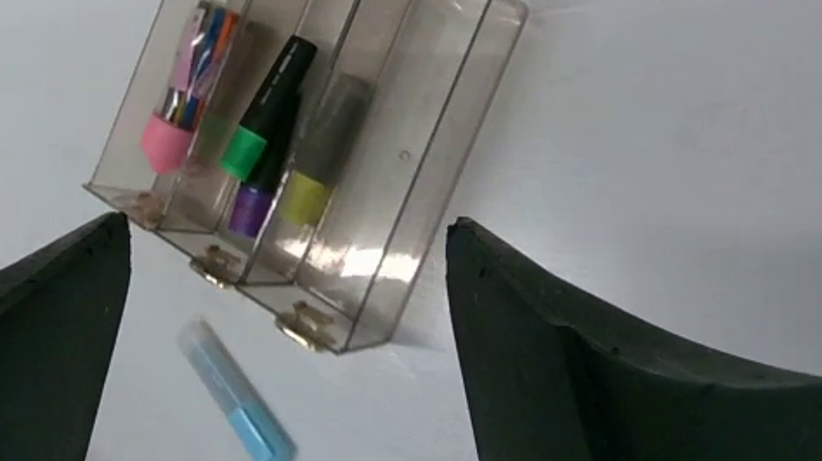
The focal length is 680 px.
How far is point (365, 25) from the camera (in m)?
0.42
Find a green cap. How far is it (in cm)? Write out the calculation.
Position in the image: (245, 148)
Edges: (231, 172), (254, 133)
Span in the image = sqrt((254 - 231)^2 + (172 - 133)^2) = 45 px
Real span: about 3.1 cm
Distance = focal length * real span / span in the image = 680 * 3.1 / 45 = 46.8 cm
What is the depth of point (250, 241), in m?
0.48
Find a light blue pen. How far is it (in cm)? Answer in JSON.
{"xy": [271, 449], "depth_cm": 43.5}
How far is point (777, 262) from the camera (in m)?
0.32
